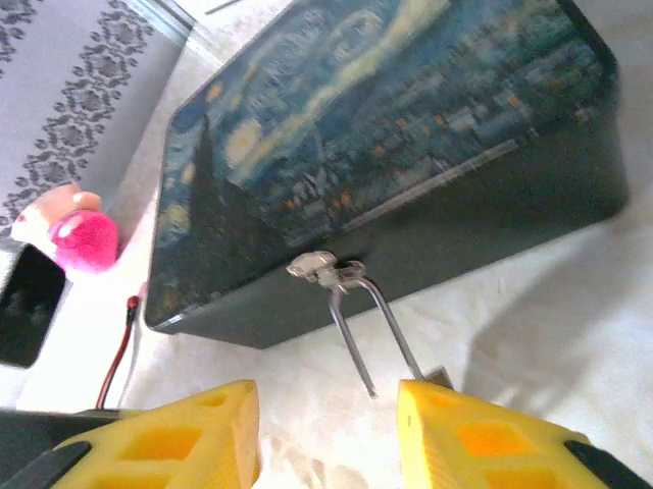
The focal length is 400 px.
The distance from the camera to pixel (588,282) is 17.3 cm.
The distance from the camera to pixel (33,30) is 53.9 cm.
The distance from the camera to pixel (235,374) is 29.3 cm.
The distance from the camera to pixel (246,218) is 20.1 cm.
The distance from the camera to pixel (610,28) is 20.5 cm.
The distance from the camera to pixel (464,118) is 13.8 cm.
